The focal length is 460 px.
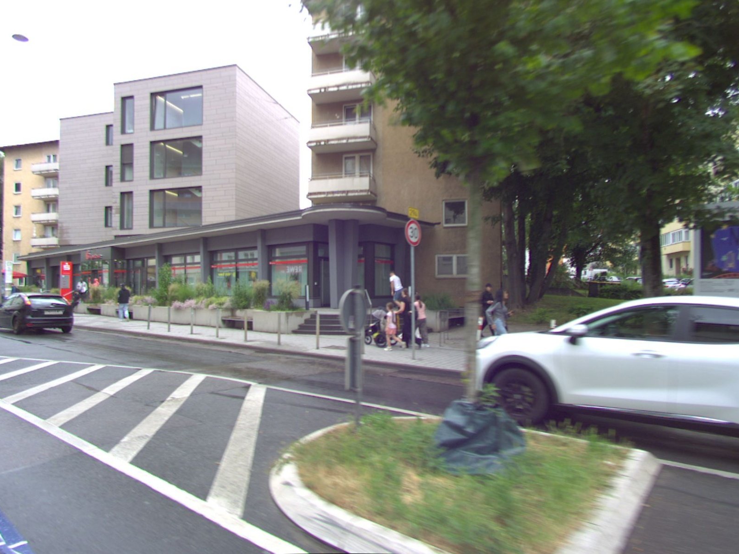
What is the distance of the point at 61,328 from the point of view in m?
15.5

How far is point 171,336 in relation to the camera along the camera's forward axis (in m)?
15.7

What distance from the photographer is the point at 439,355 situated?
1119cm

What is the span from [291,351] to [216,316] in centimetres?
773

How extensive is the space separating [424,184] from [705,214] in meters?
15.5

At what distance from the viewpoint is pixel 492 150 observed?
141 inches

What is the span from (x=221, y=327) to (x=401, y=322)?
9389mm

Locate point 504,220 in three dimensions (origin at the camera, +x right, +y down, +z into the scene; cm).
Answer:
(583, -238, 2026)

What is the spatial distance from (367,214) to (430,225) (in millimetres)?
5449

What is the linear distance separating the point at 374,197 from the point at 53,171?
145 feet

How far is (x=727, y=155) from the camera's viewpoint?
8156 mm

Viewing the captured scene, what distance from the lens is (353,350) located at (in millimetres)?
12084

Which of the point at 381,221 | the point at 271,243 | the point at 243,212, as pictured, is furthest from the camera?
the point at 243,212

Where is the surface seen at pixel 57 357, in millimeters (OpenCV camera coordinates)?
(-7117, 1794, 10172)

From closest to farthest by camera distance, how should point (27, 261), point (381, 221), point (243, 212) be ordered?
point (381, 221) → point (243, 212) → point (27, 261)

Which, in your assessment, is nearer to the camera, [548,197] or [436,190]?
[548,197]

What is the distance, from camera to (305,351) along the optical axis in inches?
469

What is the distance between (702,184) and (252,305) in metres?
14.9

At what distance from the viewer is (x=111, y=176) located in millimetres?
33649

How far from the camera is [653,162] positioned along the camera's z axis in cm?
954

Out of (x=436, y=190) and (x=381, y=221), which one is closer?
(x=381, y=221)

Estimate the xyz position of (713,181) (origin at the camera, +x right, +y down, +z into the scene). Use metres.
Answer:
(6.22, -1.69, 8.69)

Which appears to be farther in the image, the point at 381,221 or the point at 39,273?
the point at 39,273
